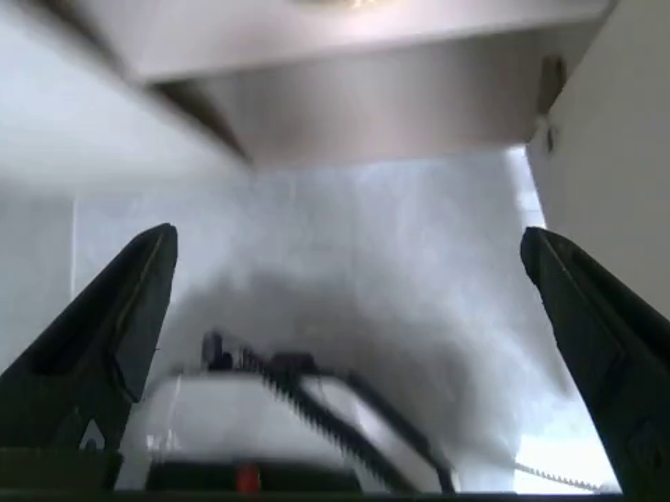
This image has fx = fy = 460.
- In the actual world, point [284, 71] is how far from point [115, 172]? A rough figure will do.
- 29 cm
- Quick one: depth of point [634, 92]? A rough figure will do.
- 33 cm
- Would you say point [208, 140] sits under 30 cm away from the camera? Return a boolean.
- false
